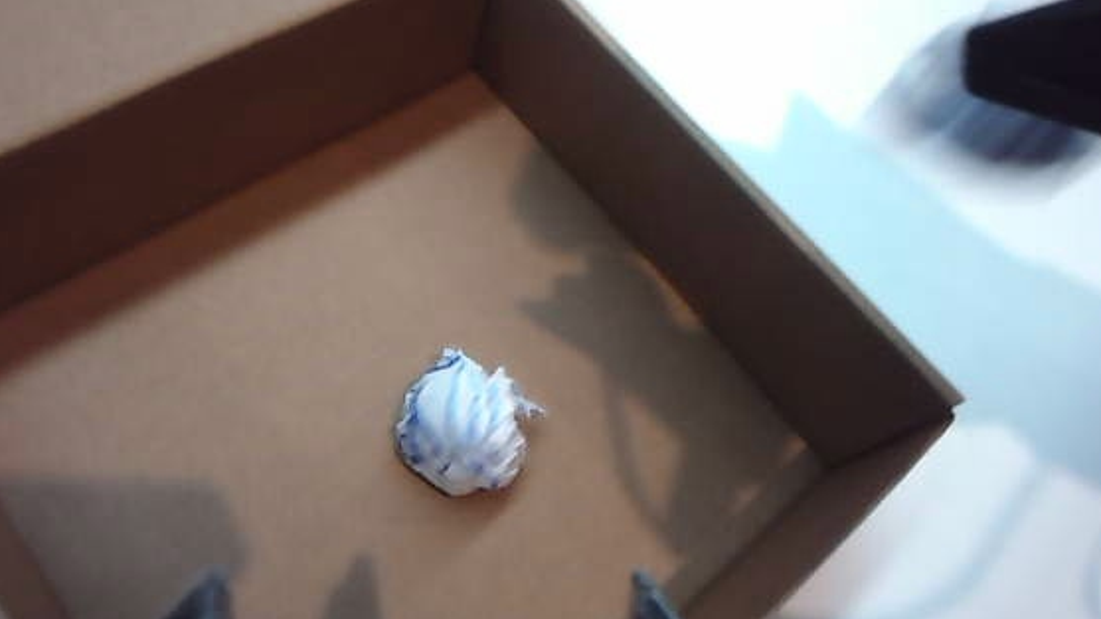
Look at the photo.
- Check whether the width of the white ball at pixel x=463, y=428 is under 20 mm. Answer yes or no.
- No.
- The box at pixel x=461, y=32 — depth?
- 0.302 m.
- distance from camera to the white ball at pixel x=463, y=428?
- 0.238 m.
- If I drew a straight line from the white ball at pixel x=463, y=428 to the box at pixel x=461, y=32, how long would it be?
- 0.136 m.
